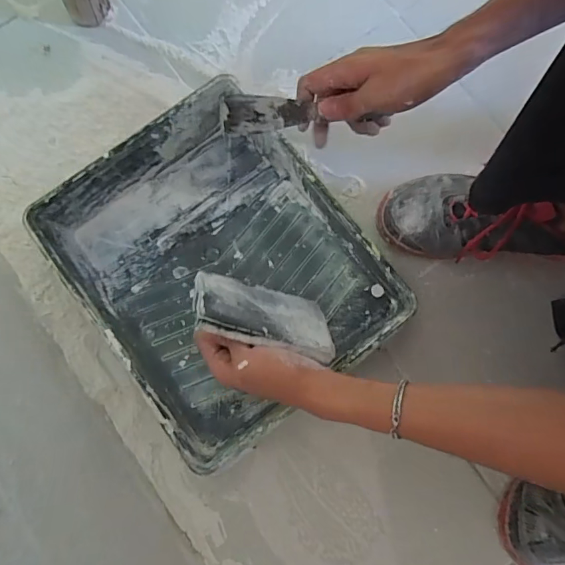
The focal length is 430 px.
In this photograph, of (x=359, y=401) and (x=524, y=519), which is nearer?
(x=359, y=401)

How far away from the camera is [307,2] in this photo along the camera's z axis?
0.605 m

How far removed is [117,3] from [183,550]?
688mm

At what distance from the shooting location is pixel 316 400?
34.5cm

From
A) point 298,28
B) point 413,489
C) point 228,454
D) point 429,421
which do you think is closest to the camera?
point 429,421

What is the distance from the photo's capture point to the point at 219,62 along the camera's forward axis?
581 millimetres

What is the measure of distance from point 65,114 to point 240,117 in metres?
0.287

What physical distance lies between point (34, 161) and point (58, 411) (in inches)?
12.77

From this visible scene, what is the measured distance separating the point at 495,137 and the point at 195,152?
0.375 m

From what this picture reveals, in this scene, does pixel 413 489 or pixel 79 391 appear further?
pixel 413 489

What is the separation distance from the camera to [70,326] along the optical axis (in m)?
0.493

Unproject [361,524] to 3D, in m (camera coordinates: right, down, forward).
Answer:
(0.085, 0.261, 0.467)

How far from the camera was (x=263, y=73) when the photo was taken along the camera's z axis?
22.78 inches

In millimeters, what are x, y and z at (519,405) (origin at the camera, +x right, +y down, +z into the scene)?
(164, 85, 299)

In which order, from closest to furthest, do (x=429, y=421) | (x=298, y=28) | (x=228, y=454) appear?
(x=429, y=421), (x=228, y=454), (x=298, y=28)

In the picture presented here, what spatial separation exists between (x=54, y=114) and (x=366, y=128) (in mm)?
403

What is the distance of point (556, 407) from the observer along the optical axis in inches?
11.42

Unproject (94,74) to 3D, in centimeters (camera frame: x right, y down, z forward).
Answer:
(-24.6, -27.3, 56.7)

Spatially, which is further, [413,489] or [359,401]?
[413,489]

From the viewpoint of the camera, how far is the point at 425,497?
1.703 ft

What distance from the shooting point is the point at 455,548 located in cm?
48.4

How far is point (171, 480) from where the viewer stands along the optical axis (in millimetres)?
474

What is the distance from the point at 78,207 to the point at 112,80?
0.618 feet
